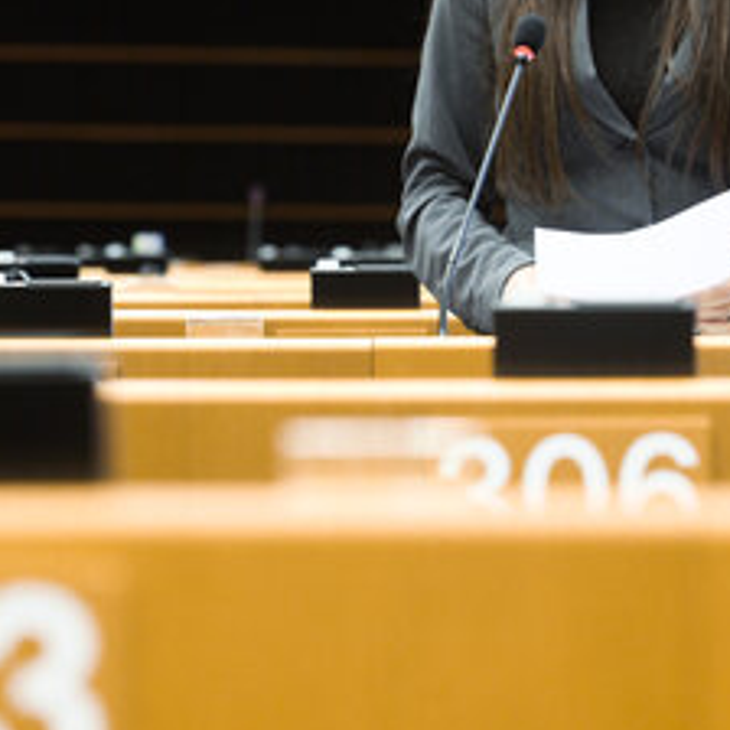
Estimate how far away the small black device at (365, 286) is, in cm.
461.4
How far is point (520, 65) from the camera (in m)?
3.473
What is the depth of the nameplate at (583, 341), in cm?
280.3
